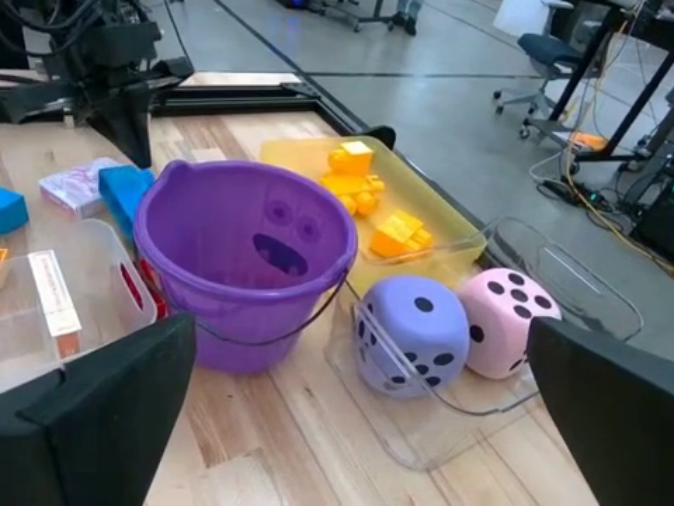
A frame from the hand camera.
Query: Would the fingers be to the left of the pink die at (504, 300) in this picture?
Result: yes
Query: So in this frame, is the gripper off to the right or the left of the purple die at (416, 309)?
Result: left
